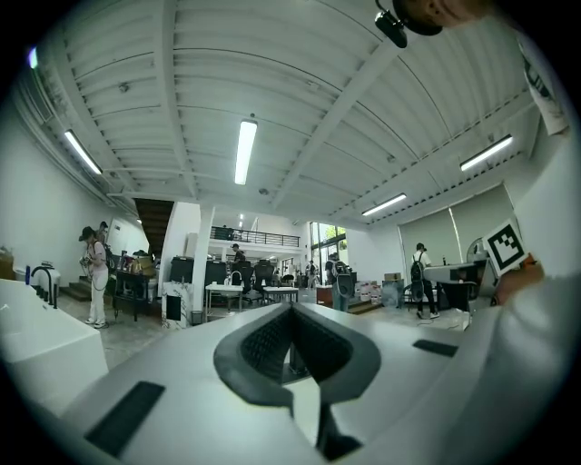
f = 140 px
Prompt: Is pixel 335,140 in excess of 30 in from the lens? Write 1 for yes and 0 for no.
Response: 1

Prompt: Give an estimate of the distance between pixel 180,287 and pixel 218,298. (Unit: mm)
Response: 1225 mm

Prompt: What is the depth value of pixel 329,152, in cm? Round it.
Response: 211 cm

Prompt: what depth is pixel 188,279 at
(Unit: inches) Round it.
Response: 109 in

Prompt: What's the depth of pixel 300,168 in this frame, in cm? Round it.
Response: 225 cm

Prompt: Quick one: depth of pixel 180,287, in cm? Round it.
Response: 208 cm

